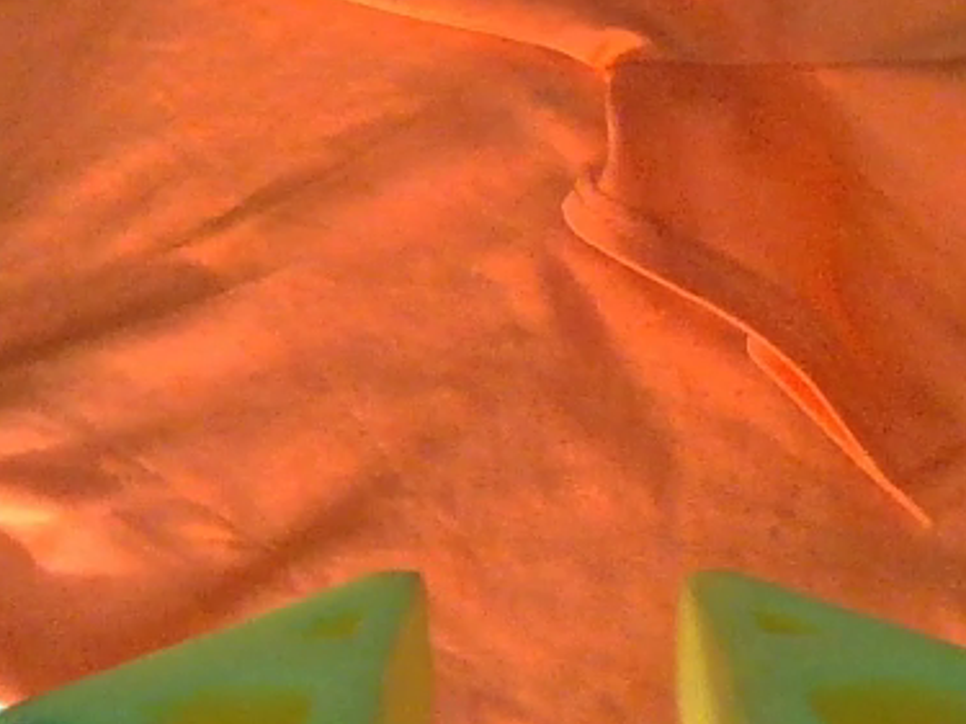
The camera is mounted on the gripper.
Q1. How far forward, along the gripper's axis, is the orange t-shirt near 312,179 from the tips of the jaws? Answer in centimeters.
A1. 26.0 centimeters

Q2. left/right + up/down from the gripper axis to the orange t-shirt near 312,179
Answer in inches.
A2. 3.2 inches left; 2.5 inches down

